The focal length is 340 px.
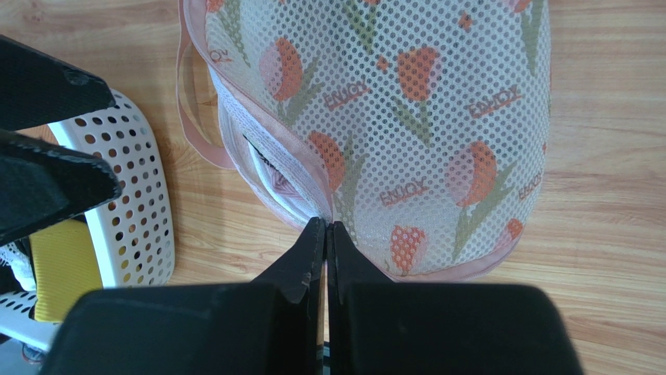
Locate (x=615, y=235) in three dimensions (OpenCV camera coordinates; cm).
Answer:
(16.2, 2.7, 18.8)

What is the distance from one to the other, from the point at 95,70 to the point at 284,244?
22.1 cm

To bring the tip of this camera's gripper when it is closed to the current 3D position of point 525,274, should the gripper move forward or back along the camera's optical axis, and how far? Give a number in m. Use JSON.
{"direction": "forward", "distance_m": 0.063}

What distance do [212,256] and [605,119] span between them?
0.301 meters

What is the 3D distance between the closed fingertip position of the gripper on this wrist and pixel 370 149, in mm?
40

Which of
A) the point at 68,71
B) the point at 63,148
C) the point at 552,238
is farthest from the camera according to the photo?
the point at 552,238

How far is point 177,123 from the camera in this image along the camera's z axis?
0.272 m

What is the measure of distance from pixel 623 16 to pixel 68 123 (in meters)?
0.304

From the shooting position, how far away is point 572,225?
19.4cm

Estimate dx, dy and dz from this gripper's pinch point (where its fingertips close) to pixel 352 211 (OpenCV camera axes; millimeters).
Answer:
(12, -5, 12)

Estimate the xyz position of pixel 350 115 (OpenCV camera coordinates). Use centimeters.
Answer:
(1.0, -3.3, 15.6)

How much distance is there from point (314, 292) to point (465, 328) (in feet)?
0.144

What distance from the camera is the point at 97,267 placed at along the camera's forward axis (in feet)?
0.795

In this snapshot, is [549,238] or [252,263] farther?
[252,263]

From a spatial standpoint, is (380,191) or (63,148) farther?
(380,191)

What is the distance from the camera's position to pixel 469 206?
0.154m

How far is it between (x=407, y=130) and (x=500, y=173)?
4.6 cm

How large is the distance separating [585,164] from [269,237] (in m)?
0.218

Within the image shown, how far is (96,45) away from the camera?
0.277 m

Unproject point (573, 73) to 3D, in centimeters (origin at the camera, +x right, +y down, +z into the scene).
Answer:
(12.7, -5.8, 17.2)

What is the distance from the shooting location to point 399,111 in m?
0.152

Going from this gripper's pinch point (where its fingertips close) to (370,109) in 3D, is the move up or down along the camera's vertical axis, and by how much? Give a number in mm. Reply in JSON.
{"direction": "up", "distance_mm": 53}

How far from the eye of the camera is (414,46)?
145 mm

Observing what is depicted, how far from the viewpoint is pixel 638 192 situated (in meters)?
0.178

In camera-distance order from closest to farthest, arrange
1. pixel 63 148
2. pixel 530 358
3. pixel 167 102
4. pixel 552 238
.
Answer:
pixel 530 358, pixel 63 148, pixel 552 238, pixel 167 102

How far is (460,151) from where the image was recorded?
0.495ft

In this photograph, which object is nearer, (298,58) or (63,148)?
(63,148)
